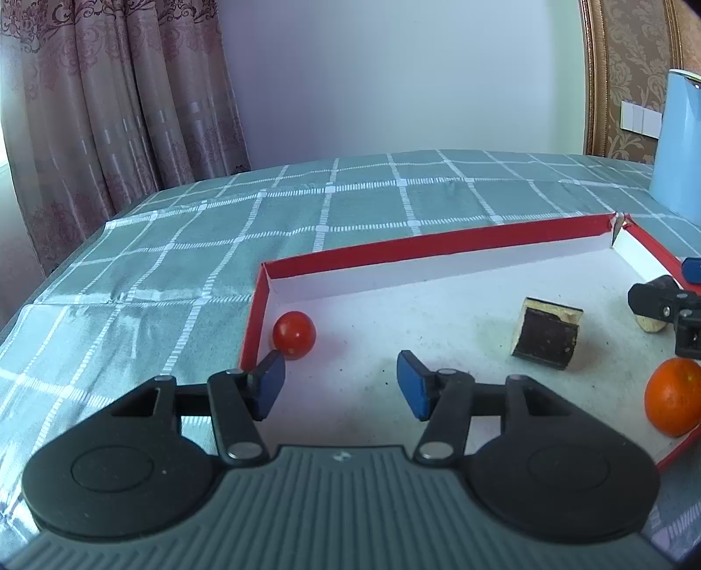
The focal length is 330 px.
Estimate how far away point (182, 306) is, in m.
0.25
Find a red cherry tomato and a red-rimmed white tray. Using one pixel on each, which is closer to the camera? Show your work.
Red cherry tomato: at (293, 331), depth ≈ 18.5 cm
Red-rimmed white tray: at (444, 297), depth ≈ 22.0 cm
Compare the depths: 18.5 < 22.0
Closer: red cherry tomato
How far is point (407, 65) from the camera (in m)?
0.89
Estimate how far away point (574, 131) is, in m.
0.78
